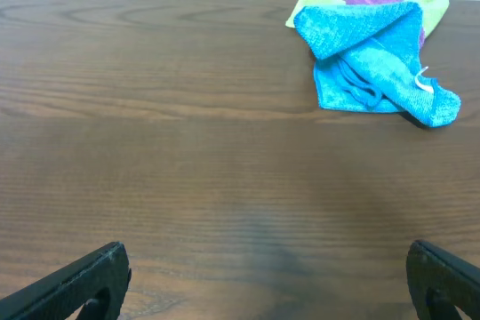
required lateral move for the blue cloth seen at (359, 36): right
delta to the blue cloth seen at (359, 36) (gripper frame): right 10.6 cm, up 6.2 cm, forward 27.8 cm
